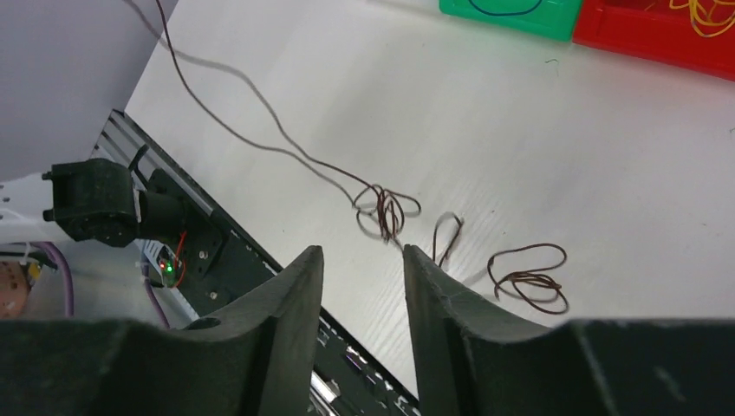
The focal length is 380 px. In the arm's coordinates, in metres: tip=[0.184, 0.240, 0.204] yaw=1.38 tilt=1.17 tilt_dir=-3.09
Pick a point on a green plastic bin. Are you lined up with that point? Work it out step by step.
Green plastic bin: at (549, 21)
Going straight down, the gripper lands at: (477, 272)
Gap right in the image ≈ 0.078 m
Gap up in the image ≈ 0.186 m
Image right, in the arm's axes = (cos(yaw), sin(yaw)) = (cos(1.38), sin(1.38)) = (0.190, 0.982)
Image up, in the arm's axes = (-sin(yaw), cos(yaw)) = (-0.982, 0.190)
Move = gap right × image right + gap up × image up = 0.078 × (0.190, 0.982) + 0.186 × (-0.982, 0.190) = (-0.168, 0.112) m
Target = tip + move = (0.184, 0.240) + (-0.168, 0.112) = (0.016, 0.352) m
Length of the move = √((-0.168)² + 0.112²) = 0.202 m
Lined up (within 0.02 m)? 0.202 ≥ 0.02, so no
